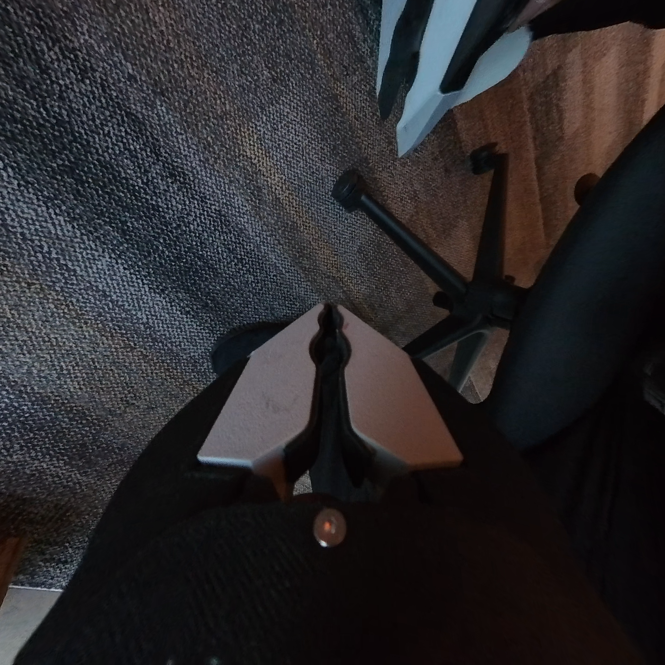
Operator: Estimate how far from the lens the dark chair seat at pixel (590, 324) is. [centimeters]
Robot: Roughly 25.3 centimeters.
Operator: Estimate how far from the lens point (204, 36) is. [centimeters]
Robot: Roughly 38.1 centimeters.
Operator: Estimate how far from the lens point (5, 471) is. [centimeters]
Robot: Roughly 41.2 centimeters.
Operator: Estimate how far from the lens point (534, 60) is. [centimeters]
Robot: Roughly 68.9 centimeters.
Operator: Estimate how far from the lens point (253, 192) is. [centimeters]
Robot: Roughly 47.0 centimeters.
